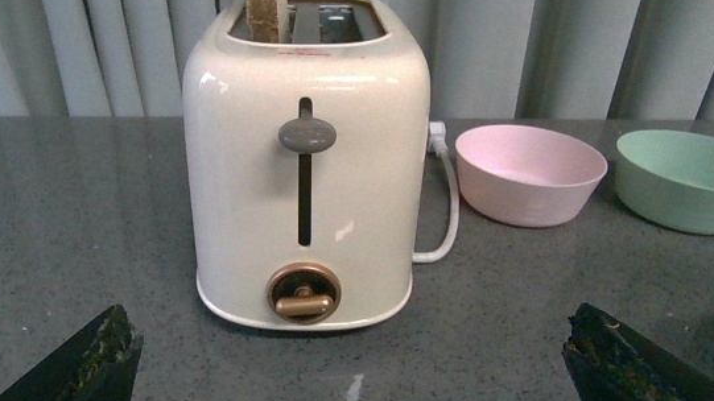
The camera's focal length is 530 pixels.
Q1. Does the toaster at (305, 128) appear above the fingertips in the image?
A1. Yes.

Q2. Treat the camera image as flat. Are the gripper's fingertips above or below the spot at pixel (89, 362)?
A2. Above.

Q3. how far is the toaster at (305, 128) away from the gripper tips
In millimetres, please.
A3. 129 mm.

